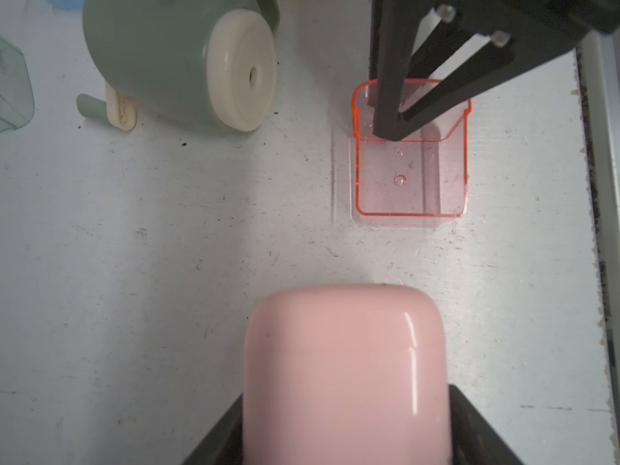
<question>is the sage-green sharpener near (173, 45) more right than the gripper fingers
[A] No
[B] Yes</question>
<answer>[A] No</answer>
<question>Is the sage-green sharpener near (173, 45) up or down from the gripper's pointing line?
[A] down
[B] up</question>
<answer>[B] up</answer>
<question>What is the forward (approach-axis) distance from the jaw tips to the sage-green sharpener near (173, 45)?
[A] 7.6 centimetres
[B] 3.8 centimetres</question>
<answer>[A] 7.6 centimetres</answer>
